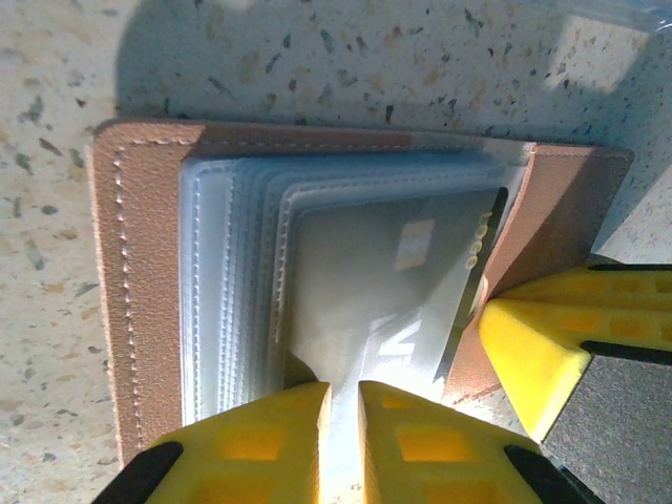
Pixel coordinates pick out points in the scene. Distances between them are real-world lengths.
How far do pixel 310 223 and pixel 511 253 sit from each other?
85mm

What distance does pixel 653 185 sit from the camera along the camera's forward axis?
0.563 ft

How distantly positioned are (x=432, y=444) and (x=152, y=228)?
0.195 feet

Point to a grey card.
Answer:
(389, 294)

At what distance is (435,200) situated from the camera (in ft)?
0.266

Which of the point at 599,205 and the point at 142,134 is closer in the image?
the point at 142,134

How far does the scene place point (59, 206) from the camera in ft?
0.200

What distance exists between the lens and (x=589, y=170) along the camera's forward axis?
128 millimetres

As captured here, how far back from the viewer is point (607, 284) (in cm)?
13.0

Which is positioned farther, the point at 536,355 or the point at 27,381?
the point at 536,355

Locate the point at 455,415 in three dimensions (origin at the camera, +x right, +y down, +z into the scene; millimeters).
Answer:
(21, 29, 71)

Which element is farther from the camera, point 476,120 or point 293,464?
point 476,120

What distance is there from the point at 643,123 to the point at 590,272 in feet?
0.184

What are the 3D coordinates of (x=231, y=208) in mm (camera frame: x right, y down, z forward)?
(-17, -7, 66)

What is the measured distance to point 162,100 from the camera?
0.062 metres

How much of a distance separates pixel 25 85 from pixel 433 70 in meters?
0.071

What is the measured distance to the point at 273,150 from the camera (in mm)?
71

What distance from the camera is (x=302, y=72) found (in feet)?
0.233
